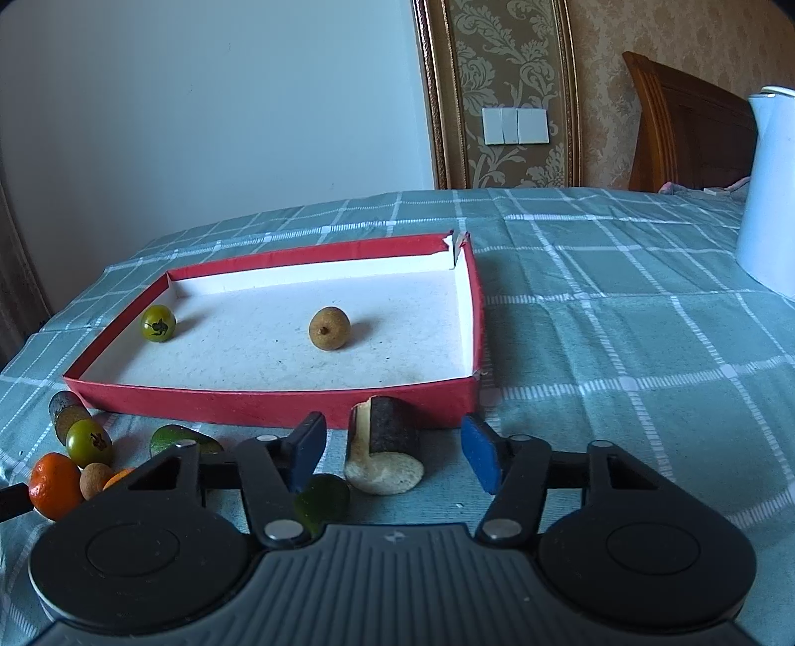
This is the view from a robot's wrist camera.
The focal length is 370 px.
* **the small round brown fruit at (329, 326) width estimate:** 1.1 inches
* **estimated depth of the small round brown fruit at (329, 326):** 9.6 inches
